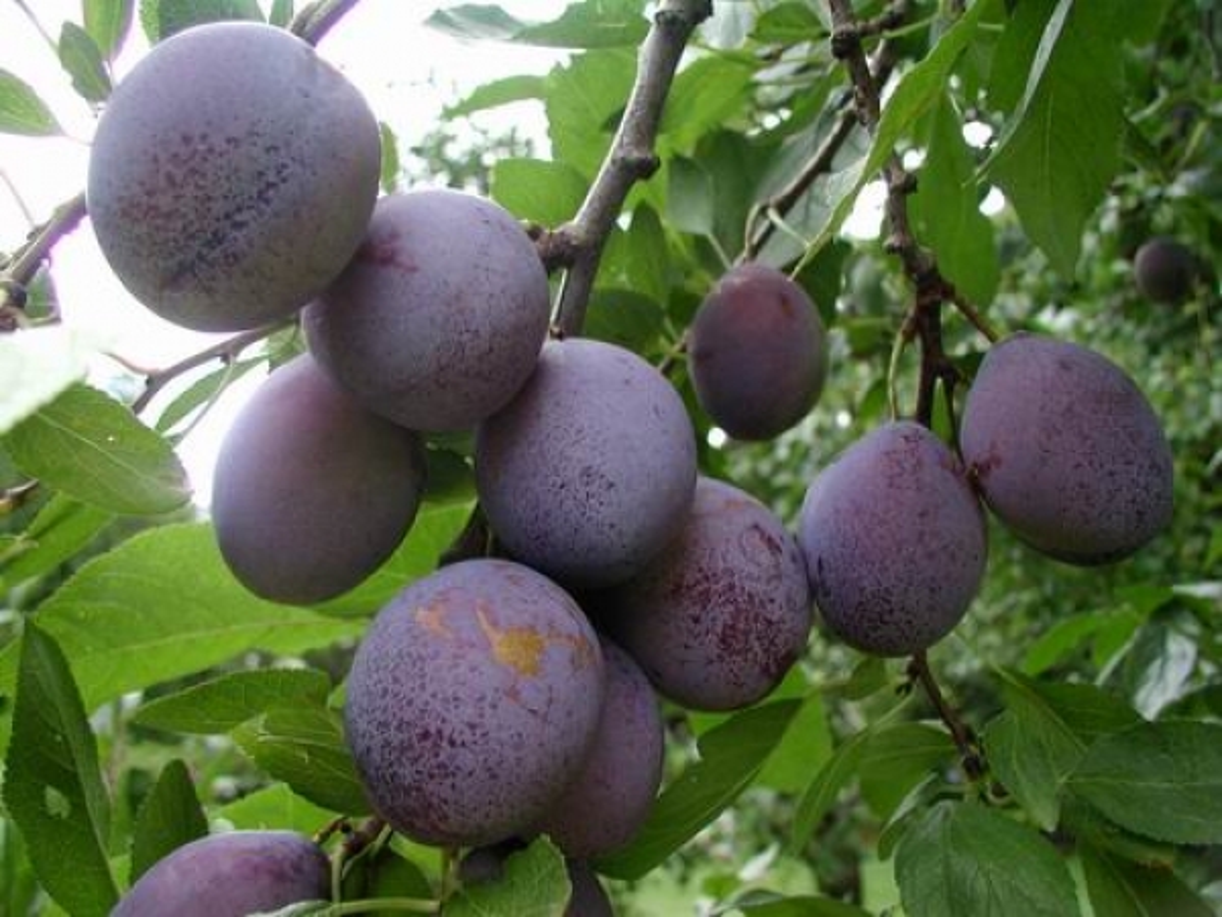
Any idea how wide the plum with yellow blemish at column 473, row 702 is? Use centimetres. approx. 4.3 cm
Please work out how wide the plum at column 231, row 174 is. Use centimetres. approx. 4.5 cm
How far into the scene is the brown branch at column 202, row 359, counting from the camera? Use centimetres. approx. 33.7 cm
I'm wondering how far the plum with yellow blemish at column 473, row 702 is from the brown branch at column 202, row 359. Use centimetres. approx. 8.3 cm
